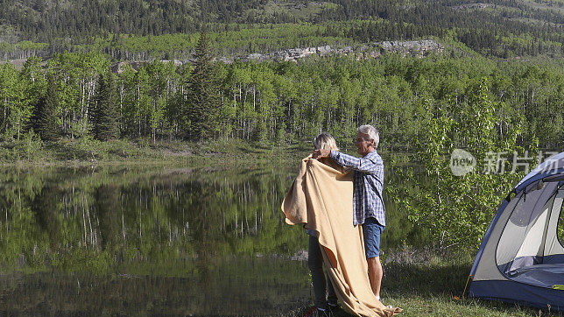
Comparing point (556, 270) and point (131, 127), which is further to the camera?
point (131, 127)

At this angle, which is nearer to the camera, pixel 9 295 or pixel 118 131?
pixel 9 295

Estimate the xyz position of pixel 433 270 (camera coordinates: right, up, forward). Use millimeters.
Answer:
(3115, -2289, 10720)

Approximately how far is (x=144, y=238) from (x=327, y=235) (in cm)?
1282

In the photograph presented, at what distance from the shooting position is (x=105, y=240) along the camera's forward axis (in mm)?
18096

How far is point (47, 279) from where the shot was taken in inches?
527

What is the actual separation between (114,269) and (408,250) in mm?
8085

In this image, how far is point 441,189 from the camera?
12.5 meters

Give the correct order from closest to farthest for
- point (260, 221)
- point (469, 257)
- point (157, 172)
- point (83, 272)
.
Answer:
point (469, 257), point (83, 272), point (260, 221), point (157, 172)

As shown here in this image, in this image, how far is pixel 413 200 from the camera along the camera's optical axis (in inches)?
513

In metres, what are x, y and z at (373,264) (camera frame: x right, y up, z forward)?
(1.27, -1.46, 7.25)

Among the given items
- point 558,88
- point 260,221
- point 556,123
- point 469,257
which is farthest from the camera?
point 558,88

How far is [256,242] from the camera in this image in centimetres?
1780

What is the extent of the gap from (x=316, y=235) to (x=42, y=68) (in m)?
76.5

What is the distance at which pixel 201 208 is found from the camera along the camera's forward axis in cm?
2508

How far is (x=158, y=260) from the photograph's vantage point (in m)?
15.3

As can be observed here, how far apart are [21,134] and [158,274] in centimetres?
5417

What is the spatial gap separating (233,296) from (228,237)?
6.77 m

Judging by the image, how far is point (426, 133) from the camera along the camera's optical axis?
1243 centimetres

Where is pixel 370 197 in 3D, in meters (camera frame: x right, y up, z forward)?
(1.21, -0.53, 7.13)

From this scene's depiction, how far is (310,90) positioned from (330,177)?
66729 millimetres

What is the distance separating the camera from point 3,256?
15835 millimetres

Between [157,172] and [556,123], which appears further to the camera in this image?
[556,123]
